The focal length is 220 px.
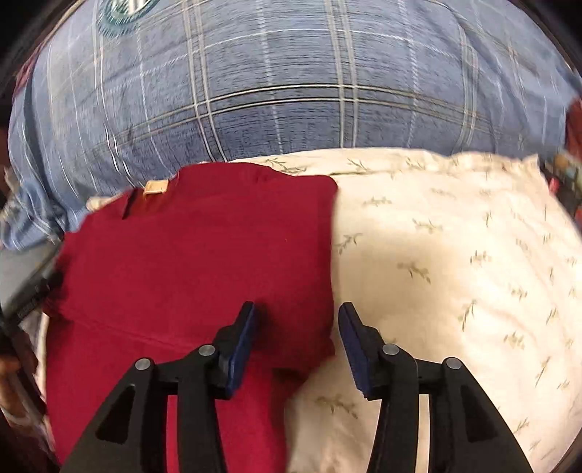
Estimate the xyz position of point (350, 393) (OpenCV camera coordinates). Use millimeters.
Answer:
(32, 84, 109)

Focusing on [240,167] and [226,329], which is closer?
[226,329]

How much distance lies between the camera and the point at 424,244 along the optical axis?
15.4 cm

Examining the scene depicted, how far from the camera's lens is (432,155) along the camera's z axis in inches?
8.59

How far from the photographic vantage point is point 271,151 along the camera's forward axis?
0.807 feet

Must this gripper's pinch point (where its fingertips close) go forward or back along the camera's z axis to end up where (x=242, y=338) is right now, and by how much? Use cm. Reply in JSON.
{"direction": "back", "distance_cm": 4.3}

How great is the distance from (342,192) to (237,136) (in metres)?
0.135

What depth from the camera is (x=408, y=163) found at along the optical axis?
214 mm

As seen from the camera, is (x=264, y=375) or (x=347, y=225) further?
(x=347, y=225)

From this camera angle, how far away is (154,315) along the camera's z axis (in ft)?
0.429

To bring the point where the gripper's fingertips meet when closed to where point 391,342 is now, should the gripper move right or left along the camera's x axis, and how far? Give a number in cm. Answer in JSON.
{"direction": "right", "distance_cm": 5.9}

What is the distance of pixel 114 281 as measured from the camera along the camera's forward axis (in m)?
0.146

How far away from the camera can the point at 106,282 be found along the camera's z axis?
0.477 feet

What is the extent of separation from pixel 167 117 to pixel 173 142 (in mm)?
34

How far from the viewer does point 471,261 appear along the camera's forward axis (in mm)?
139

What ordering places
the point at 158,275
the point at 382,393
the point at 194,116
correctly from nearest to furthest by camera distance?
the point at 382,393 < the point at 158,275 < the point at 194,116

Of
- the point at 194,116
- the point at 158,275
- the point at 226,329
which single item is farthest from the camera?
the point at 194,116

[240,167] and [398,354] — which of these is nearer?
[398,354]

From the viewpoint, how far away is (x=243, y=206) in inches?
7.05

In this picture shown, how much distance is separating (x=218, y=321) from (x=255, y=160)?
18.7 centimetres

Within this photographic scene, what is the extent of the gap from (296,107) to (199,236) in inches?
6.43

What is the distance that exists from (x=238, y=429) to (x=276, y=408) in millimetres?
25

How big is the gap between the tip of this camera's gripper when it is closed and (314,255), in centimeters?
3.9

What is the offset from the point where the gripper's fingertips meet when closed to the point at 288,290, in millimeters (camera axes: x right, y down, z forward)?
(-5, -12, 6)

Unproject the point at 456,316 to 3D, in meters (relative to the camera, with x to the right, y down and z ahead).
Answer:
(0.111, 0.046, 0.121)

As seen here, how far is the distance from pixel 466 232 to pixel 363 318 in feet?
0.399

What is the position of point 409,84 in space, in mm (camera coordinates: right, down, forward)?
(123, -178, 170)
